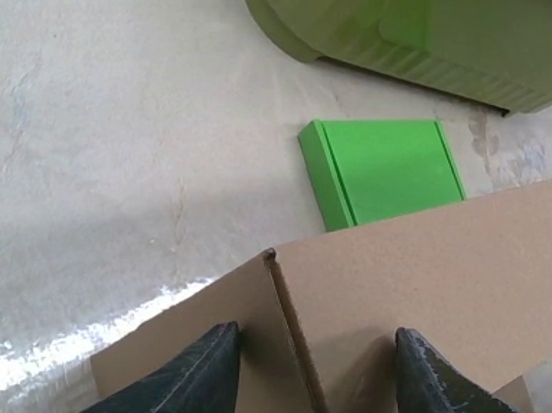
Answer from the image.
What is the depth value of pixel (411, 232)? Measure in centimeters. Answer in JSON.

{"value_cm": 16.1}

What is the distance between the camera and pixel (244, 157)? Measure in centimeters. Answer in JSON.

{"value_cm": 37.0}

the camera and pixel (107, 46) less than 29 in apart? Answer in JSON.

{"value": true}

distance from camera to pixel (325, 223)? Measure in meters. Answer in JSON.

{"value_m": 0.384}

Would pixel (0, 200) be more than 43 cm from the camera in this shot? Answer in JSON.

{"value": false}

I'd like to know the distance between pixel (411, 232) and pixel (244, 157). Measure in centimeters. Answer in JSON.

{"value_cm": 22.0}

